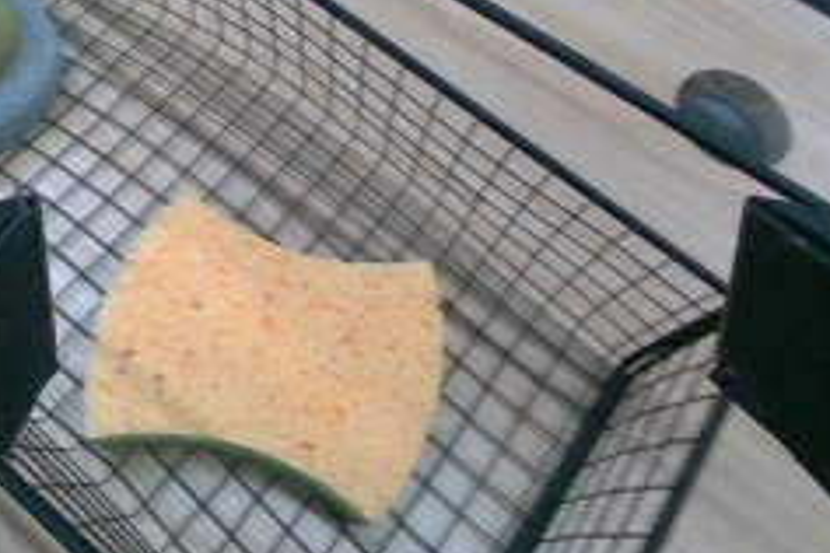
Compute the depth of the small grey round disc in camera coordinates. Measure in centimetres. 31.7 centimeters
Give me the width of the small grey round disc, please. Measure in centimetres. 5.0 centimeters
